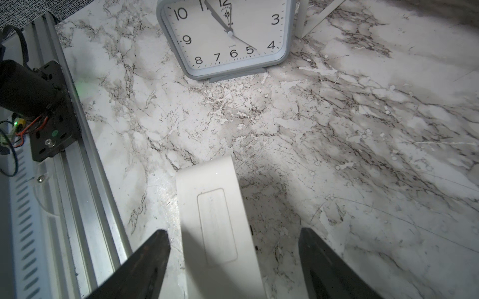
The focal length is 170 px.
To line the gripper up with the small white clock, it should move 1 centimeter to the left and 11 centimeters up.
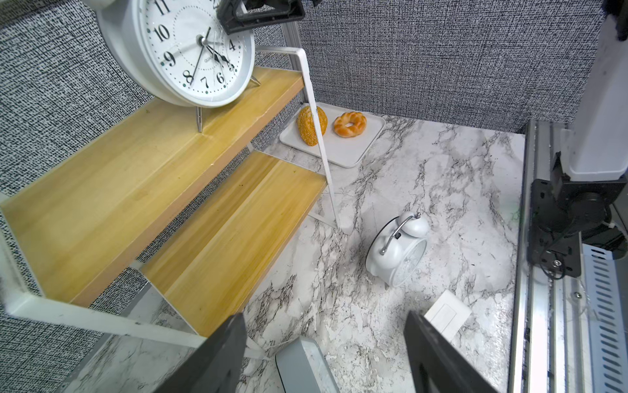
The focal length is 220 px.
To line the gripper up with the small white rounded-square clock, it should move 13 centimeters to the left and 11 centimeters up.
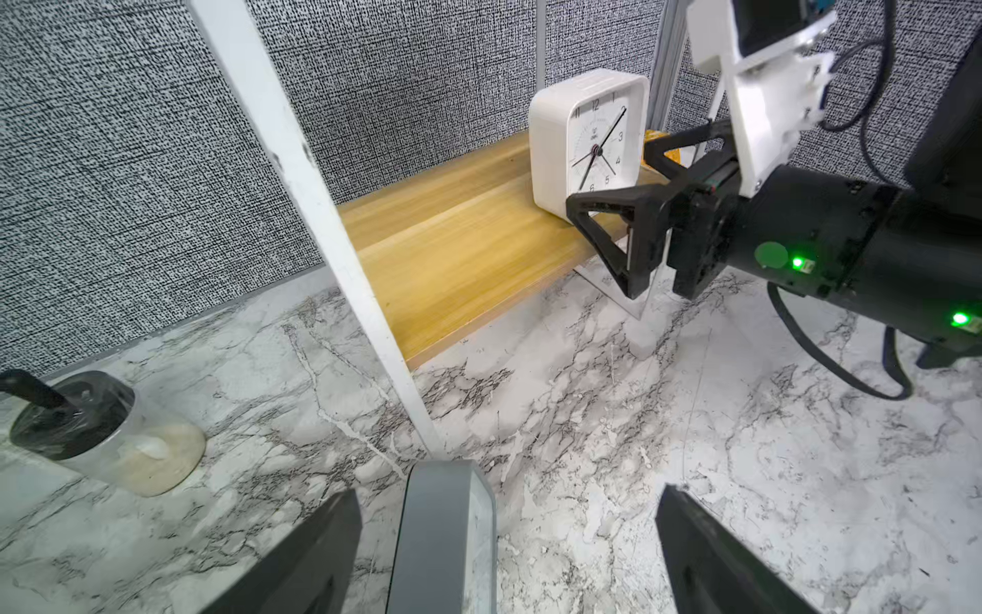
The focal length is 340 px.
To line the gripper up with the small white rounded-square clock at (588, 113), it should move 6 centimeters to the right and 10 centimeters up.
